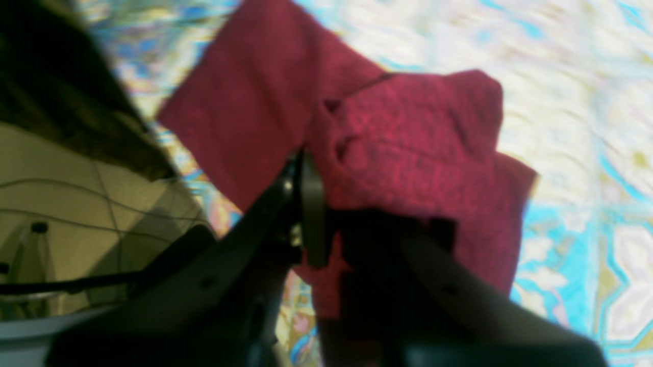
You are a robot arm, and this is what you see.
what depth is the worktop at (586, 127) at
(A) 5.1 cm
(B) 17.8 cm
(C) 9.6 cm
B
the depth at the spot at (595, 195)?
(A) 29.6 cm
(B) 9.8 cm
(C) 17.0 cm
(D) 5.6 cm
C
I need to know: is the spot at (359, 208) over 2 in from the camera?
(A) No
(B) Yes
B
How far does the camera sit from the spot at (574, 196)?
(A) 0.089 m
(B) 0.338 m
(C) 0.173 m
C
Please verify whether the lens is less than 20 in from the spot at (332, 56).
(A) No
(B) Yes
B
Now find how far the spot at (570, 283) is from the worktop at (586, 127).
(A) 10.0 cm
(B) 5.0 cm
A
